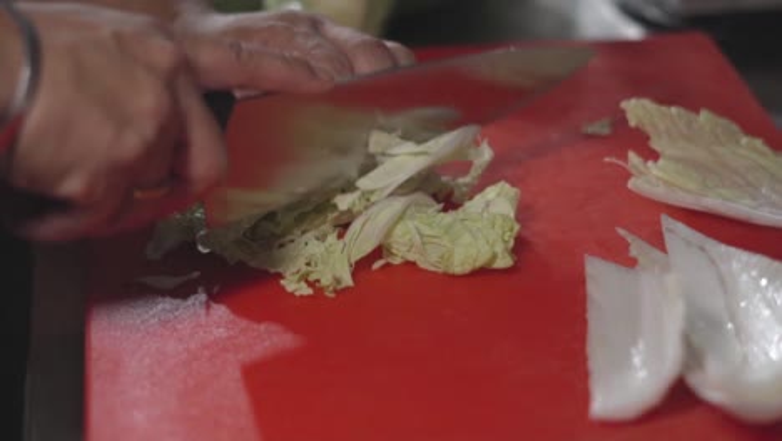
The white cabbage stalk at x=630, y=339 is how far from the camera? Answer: About 28.3 inches
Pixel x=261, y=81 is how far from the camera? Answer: About 28.6 inches
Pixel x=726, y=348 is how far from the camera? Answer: About 28.4 inches
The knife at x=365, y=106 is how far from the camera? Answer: About 31.6 inches
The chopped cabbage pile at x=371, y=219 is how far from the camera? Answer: About 31.6 inches
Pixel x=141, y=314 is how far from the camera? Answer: About 30.4 inches
